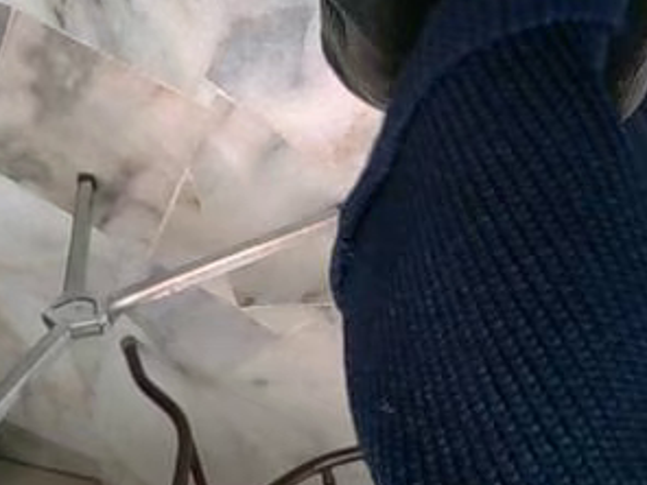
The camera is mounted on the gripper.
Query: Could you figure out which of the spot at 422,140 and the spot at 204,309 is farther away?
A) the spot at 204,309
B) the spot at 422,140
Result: A
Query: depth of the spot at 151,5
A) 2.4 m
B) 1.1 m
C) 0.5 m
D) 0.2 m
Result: B
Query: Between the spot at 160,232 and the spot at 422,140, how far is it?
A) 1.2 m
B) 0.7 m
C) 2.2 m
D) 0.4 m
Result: A
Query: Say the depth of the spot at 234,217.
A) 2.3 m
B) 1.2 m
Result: B
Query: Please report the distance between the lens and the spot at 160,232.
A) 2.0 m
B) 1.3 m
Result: B
